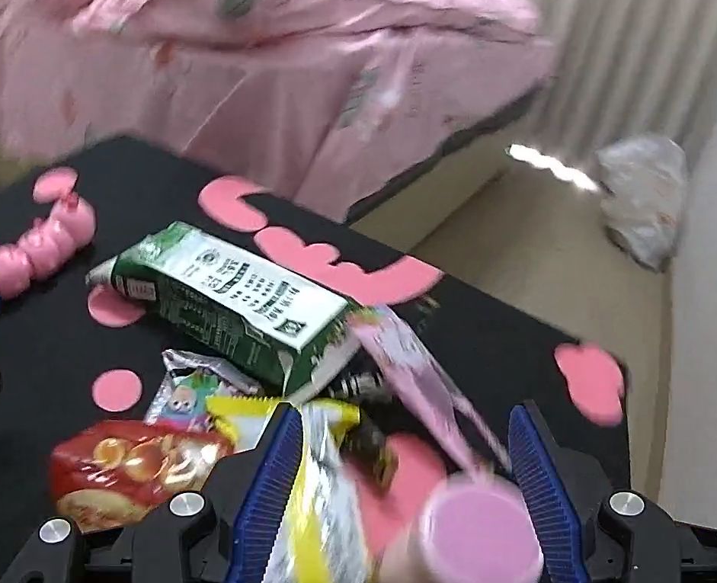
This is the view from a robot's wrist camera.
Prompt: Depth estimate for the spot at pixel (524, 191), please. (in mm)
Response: Roughly 1689 millimetres.

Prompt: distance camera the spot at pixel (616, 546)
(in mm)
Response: Roughly 62 millimetres.

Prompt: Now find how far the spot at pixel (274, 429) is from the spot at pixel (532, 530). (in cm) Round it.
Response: Roughly 11 centimetres.

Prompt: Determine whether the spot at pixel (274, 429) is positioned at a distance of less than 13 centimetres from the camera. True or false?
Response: True.

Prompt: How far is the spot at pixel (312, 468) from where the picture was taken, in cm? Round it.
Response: Roughly 20 centimetres.

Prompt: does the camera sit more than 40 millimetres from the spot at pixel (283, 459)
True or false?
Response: True.

